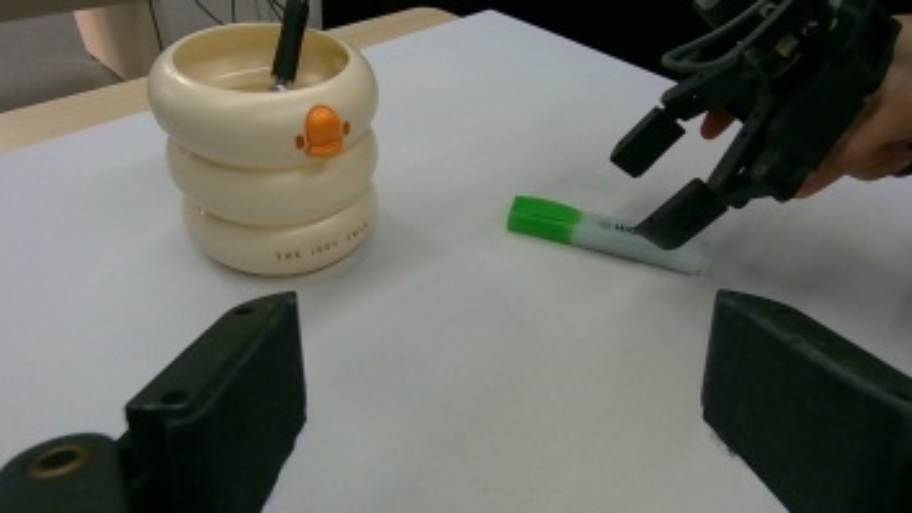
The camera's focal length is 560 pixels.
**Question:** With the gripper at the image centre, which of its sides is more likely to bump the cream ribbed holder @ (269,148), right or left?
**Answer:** left

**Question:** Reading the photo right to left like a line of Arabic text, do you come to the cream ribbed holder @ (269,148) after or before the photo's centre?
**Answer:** after

